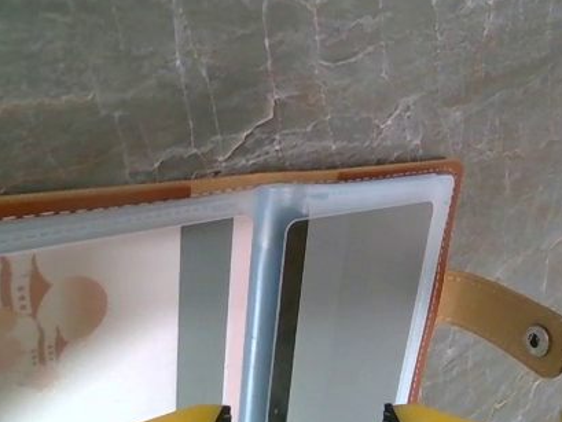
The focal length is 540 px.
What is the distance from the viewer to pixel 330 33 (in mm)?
129

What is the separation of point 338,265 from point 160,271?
0.050m

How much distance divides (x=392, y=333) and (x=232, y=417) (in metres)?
0.060

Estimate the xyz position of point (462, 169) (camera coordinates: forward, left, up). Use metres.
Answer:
(0.184, -0.062, 0.014)

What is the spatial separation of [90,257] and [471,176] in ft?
0.453

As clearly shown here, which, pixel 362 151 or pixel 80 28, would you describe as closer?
pixel 80 28

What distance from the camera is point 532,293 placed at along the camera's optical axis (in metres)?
0.258

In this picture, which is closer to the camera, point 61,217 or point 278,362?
point 61,217

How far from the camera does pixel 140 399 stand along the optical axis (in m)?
0.114

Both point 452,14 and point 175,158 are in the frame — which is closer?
point 175,158

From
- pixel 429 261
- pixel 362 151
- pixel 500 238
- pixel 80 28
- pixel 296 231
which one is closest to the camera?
pixel 80 28

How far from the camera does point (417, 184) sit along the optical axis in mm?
156

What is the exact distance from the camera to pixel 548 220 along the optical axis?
0.799ft

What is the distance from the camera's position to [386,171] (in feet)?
0.509

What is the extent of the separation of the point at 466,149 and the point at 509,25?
0.042 meters

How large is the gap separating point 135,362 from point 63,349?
1.5 cm

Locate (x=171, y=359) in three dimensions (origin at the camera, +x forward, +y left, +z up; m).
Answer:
(0.115, 0.023, -0.032)

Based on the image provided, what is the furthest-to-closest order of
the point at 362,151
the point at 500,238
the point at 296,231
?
the point at 500,238
the point at 362,151
the point at 296,231

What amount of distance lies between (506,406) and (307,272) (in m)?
0.212

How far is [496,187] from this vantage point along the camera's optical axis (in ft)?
0.665

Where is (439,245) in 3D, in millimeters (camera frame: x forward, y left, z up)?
(172, -51, -11)

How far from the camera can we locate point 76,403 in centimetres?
10.5

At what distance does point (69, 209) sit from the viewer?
0.099 m
